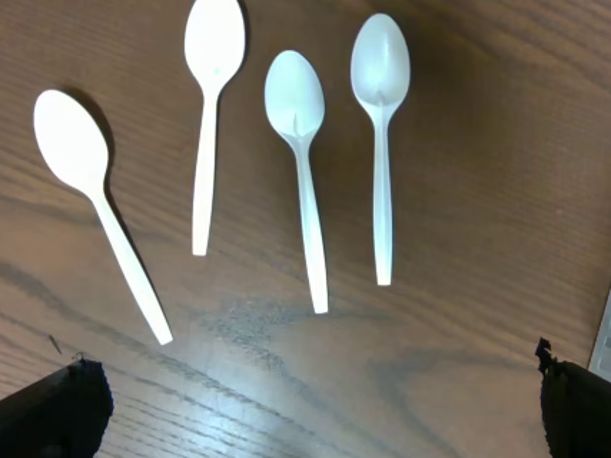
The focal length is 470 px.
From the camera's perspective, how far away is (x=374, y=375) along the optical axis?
11.30 inches

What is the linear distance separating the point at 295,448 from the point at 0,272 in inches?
8.32

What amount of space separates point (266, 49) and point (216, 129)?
6.1 centimetres

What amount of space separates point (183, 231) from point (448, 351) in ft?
0.59

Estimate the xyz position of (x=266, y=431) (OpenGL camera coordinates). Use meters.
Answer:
(-0.023, -0.124, -0.286)

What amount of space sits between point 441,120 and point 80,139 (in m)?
0.23

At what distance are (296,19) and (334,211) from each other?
12.7cm

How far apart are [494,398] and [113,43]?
32.9 centimetres

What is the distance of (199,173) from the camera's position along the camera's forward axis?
0.29 metres

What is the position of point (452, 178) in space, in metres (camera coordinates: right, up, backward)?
(0.094, 0.032, -0.294)

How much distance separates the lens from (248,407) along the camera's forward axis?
0.29 meters

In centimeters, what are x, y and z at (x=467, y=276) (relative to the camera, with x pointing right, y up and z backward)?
(10.2, -3.0, -29.0)

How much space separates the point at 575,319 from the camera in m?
0.29

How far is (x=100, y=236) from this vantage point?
0.29 meters

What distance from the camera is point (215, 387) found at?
0.29 m

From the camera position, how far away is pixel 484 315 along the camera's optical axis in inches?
11.37

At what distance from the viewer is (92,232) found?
0.958 ft

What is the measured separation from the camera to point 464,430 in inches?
11.24
